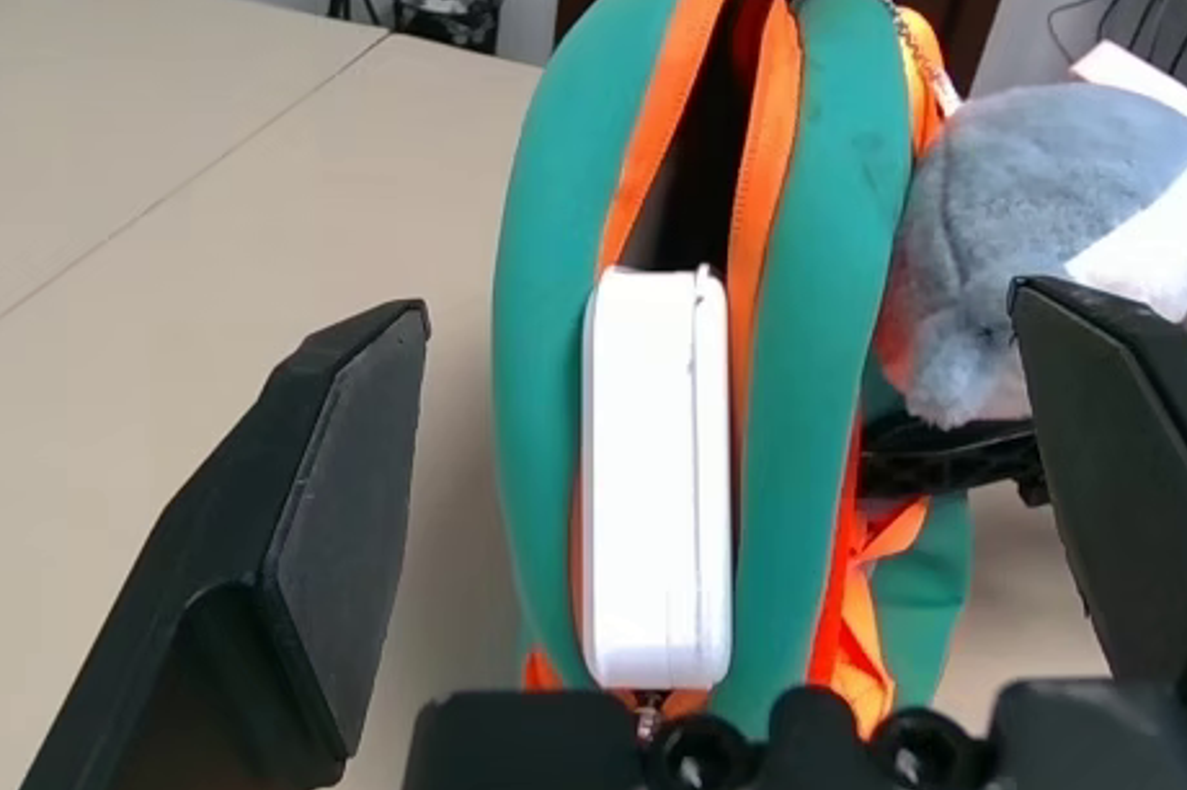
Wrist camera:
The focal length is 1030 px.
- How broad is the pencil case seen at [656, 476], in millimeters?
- ~30mm
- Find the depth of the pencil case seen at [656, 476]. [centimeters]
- ~20.3cm
